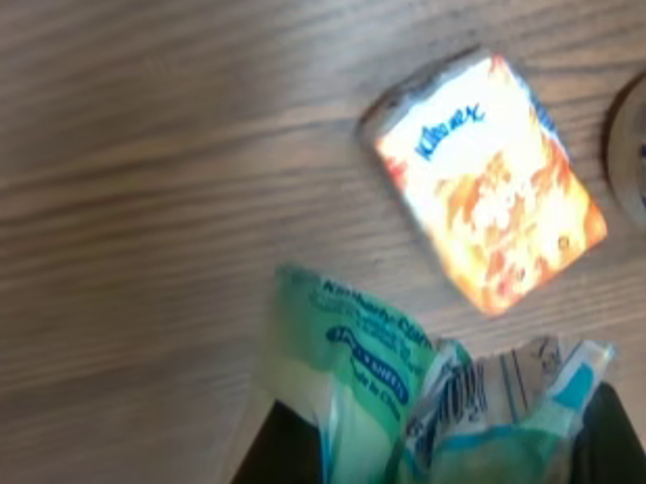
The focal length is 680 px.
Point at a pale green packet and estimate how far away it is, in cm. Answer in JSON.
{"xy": [446, 428], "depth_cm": 7.4}
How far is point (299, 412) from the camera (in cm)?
7.4
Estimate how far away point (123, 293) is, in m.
0.229
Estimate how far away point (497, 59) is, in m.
0.213
